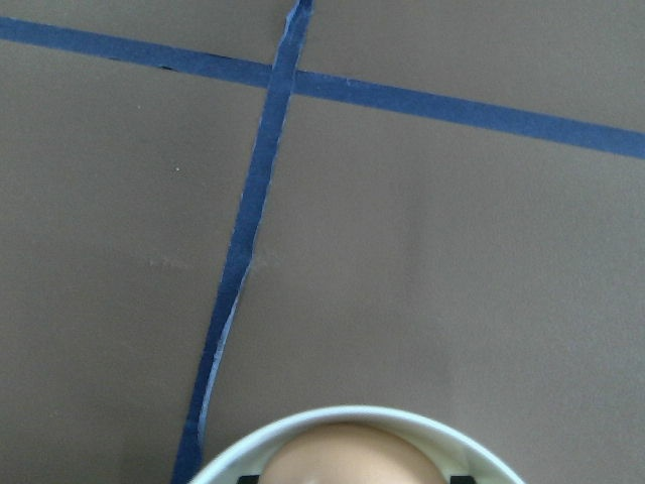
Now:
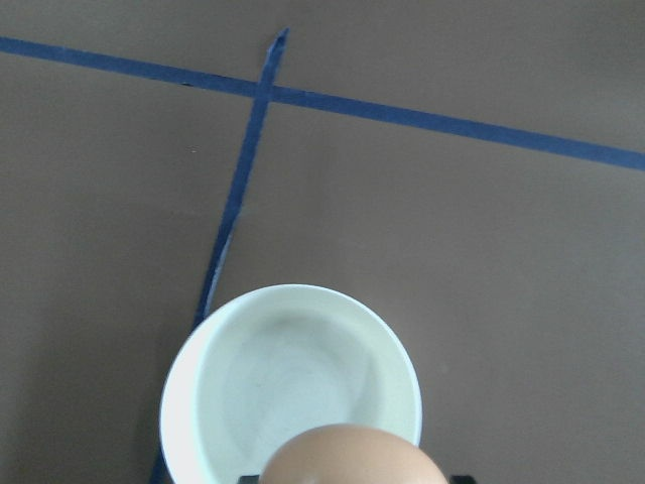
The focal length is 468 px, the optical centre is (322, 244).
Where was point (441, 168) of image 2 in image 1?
[557, 195]
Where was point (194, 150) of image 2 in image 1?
[178, 169]
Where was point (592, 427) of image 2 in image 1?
out of view
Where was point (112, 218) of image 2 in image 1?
[54, 273]
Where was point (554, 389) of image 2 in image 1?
out of view
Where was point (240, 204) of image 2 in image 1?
[250, 250]
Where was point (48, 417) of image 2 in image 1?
out of view
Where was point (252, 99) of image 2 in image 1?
[265, 90]
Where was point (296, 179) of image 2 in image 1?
[336, 213]
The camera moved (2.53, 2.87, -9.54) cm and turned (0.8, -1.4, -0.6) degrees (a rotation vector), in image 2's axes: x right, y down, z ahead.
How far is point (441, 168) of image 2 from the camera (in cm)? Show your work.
Match in image 1: (557, 195)
Lens distortion: small
Without the rotation = (557, 195) rotated by (-0.8, 1.4, 0.6) degrees = (572, 204)
Disparity in x = 572 − 441 = 131 px
Pixels from centre = 572 − 322 = 250 px
Depth = (focal length × move right − pixels from centre × move ahead) ÷ disparity = (468 × 2.53 − 250 × (-9.54)) ÷ 131 = (1184.04 − (-2385)) ÷ 131 = 3569.04 ÷ 131 = 27.2 cm
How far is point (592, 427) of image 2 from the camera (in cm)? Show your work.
Match in image 1: out of view, so can't triangulate
Estimated depth ≈ 25.3 cm
